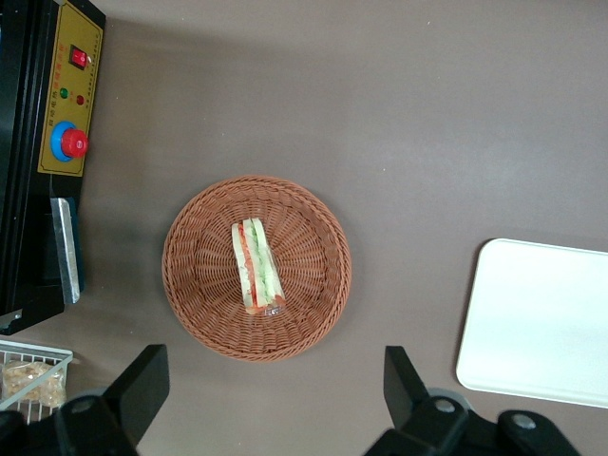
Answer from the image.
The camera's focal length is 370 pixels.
Quick one: lateral offset from the jaws to the sandwich seen at (x=260, y=284), in centimetres?
left by 5cm
I want to know the distance between the gripper fingertips and the basket seen at (x=307, y=239). In centimetres, please.
44cm
Does the TCP fall short of the sandwich seen at (x=260, y=284) after 18cm along its heading?
yes
